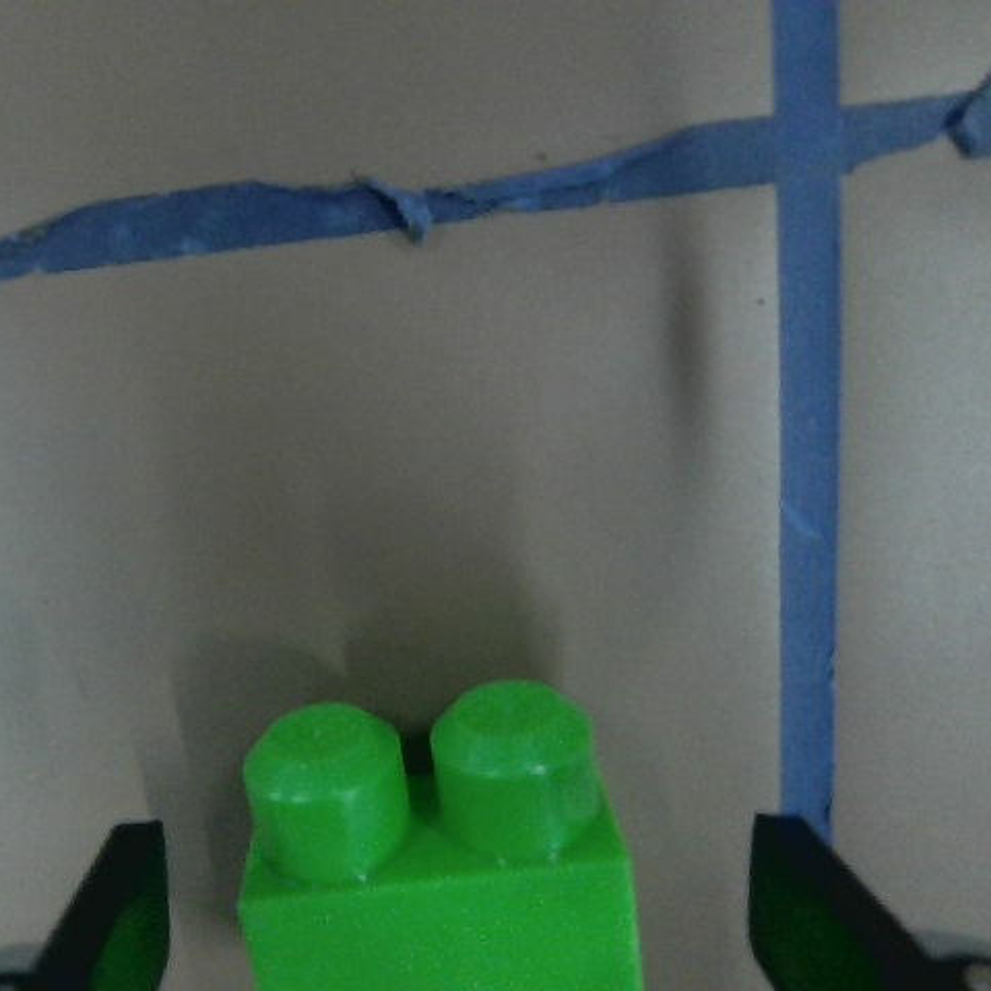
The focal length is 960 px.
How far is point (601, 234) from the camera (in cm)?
15.1
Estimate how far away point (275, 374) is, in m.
0.158
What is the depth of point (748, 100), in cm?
14.5
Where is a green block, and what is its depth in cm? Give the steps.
Position in the image: (482, 876)
Endpoints: (254, 836), (618, 836)
Size in the image = 618 - 254 = 364 px
Actual size ≈ 5.8 cm
Distance from the camera = focal length × actual size / size in the image = 960 × 5.8 / 364 = 15.3 cm
